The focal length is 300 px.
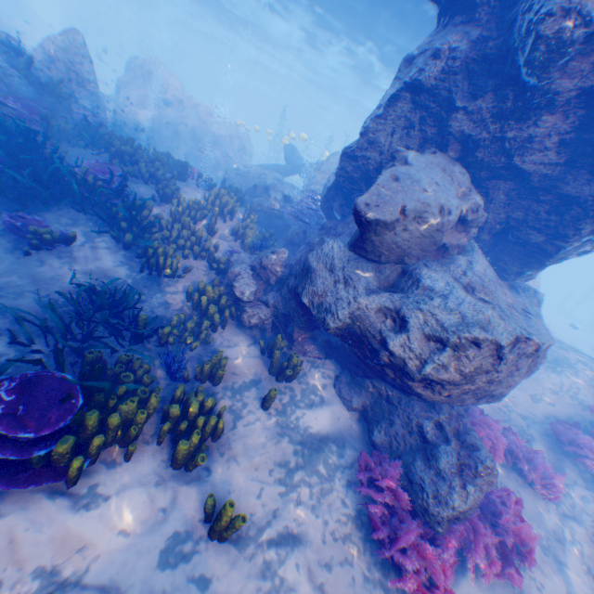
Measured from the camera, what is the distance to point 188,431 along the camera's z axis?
15.4 ft

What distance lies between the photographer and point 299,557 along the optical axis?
3939 mm

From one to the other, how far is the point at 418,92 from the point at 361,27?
18869 mm

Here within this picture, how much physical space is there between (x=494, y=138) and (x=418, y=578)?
8017 mm

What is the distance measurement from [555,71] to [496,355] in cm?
498

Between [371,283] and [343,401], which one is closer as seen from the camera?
[371,283]

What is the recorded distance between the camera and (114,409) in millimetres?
4129

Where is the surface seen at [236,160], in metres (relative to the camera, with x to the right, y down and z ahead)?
(-4.33, -9.75, 21.16)

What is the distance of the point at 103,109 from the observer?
51.1 ft

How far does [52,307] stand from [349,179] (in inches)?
291

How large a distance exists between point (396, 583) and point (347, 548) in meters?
0.72

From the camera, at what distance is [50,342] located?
5066mm

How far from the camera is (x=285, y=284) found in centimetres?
706

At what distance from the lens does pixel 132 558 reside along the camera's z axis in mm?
3258

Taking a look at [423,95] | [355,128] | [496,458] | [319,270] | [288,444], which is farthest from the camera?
[355,128]

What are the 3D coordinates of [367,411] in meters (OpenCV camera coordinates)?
(1.51, 2.47, 6.39)

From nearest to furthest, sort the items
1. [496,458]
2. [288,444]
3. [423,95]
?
[288,444], [423,95], [496,458]

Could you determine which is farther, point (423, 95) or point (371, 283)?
point (423, 95)

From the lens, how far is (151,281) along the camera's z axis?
7129 mm

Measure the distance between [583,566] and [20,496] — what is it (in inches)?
410

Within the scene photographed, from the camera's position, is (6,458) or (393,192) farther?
(393,192)

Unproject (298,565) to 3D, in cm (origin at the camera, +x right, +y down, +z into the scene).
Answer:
(2, 349, 385)

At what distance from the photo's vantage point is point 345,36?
2216cm
